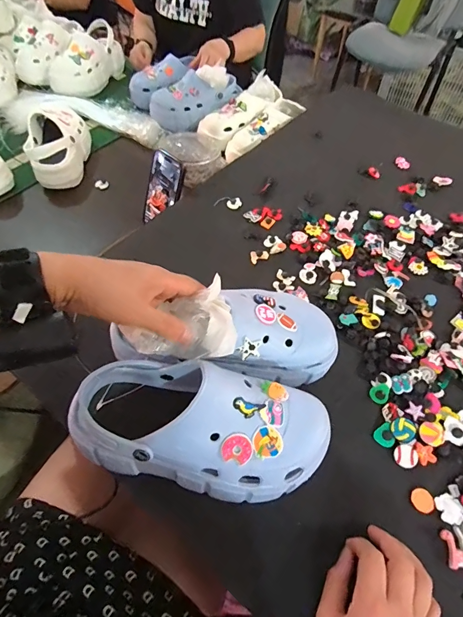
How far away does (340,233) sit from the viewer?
2.000 feet

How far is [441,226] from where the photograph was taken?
0.627 metres

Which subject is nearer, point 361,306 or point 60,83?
point 361,306

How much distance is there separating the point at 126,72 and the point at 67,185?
22.62 inches

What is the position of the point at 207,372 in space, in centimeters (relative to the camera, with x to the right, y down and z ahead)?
(-2.2, 5.8, 33.3)

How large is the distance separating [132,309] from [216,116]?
2.479ft

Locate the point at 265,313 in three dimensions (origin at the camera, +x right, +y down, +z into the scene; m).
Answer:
(0.038, 0.006, 0.398)

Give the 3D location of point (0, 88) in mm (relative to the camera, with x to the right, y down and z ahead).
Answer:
(-609, -580, 958)

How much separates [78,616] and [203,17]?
4.835 ft

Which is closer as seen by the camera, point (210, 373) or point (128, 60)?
point (210, 373)

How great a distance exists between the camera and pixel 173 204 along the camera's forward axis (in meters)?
0.681

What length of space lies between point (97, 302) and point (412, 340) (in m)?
0.403

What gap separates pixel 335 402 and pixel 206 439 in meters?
0.209

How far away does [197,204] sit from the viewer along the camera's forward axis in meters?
0.660

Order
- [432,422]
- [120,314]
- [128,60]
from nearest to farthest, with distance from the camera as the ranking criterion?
[120,314], [432,422], [128,60]

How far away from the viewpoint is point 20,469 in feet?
2.055

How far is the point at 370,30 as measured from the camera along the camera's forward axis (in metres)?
1.972

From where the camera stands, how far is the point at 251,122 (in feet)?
2.962

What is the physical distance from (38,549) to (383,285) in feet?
1.973

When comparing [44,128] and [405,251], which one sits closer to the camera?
[405,251]

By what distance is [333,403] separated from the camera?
1.550ft

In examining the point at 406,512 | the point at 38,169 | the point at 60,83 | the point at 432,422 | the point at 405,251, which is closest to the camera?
the point at 406,512

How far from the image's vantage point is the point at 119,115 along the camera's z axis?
976mm
